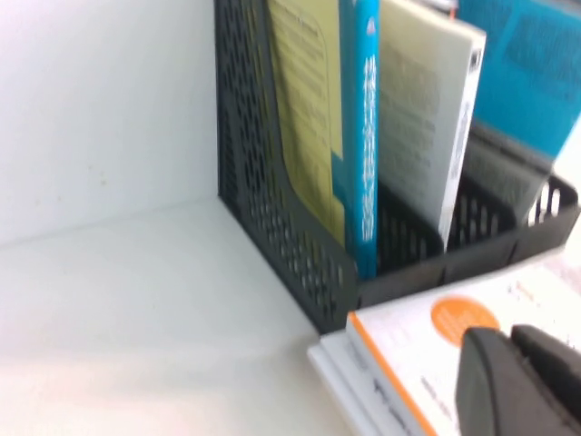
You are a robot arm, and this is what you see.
What's the z-distance of pixel [182, 388] from the camera in millimeters? No need to be exact. Just the number. Answer: 433
Tell me the distance between pixel [472, 42] and the white-and-orange book located at [427, 355]. (Unit: millimeters) No need to be exact. Just the number. Answer: 205
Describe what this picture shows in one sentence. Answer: A black perforated holder with books or booklets standing in it sits on a pale surface against a white wall, with more books lying flat in front and a dark gripper at the lower right.
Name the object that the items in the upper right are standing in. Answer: It is a black holder with perforated sides.
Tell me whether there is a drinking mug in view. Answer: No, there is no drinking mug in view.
How much distance separates the camera from the white-and-orange book located at [427, 355] in millimeters? No need to be exact. Just the number. Answer: 376
